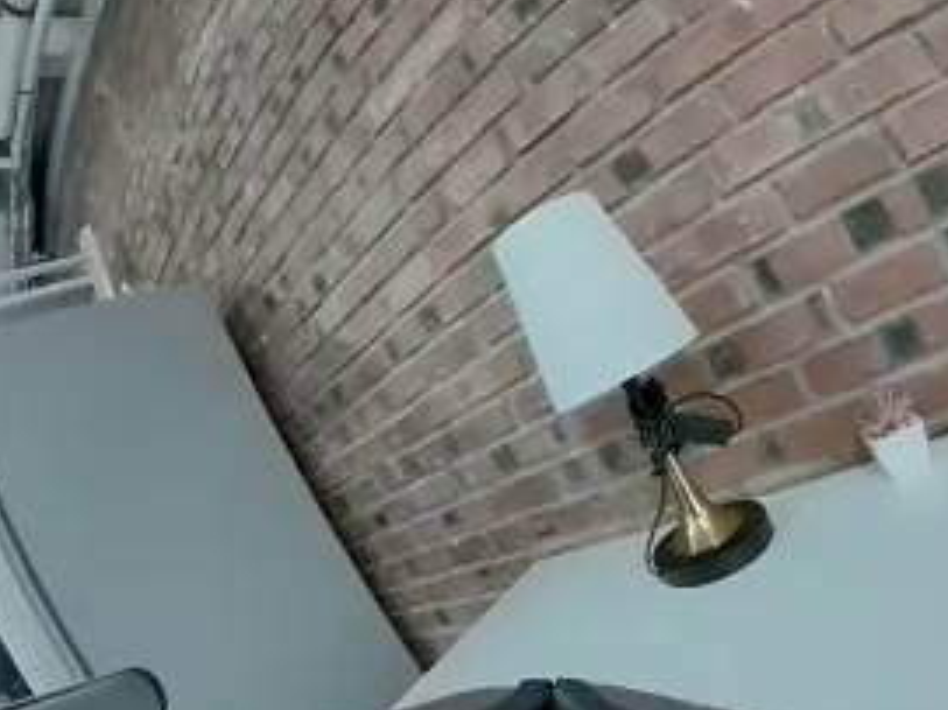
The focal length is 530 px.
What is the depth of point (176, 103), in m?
0.899
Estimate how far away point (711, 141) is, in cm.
49.6
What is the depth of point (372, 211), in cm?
73.9
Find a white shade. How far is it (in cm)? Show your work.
Position in the image: (592, 306)
Endpoints: (523, 325), (640, 263)
Apparent size = √((640 − 523)² + (325 − 263)²) = 132 px
True size ≈ 11.9 cm
Depth = focal length × true size / apparent size = 530 × 11.9 / 132 = 47.8 cm
